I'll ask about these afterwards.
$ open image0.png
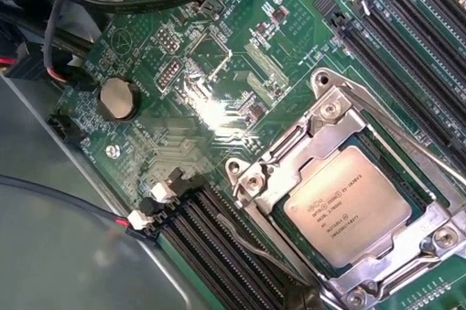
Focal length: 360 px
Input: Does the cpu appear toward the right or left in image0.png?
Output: Right
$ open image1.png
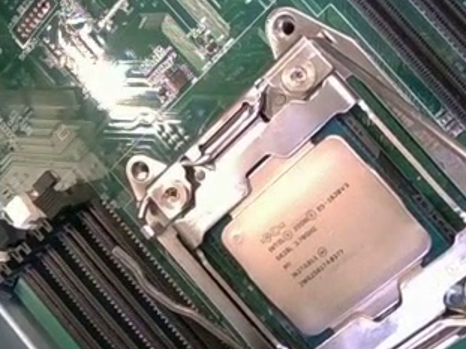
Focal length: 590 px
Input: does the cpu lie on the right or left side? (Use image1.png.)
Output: Right
